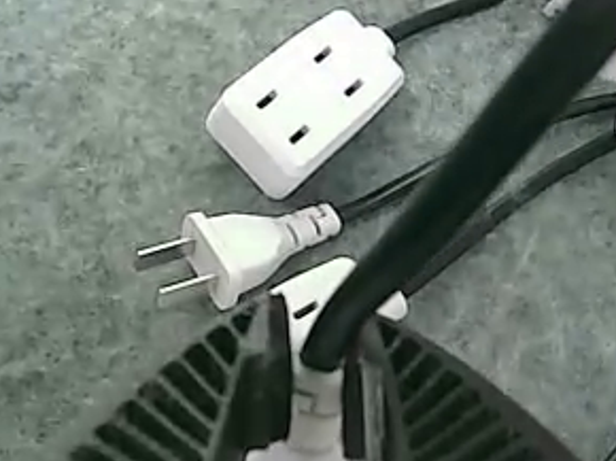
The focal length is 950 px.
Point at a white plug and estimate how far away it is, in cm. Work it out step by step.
Position in the image: (304, 103)
Edge pixels: (236, 161), (381, 29)
Span in the image = √((381 − 236)² + (161 − 29)²) = 196 px
True span ≈ 5.3 cm
Distance from the camera = focal length × true span ÷ span in the image = 950 × 5.3 ÷ 196 = 25.7 cm
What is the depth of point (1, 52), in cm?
25.3
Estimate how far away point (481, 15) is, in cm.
29.1
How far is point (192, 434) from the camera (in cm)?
9.9
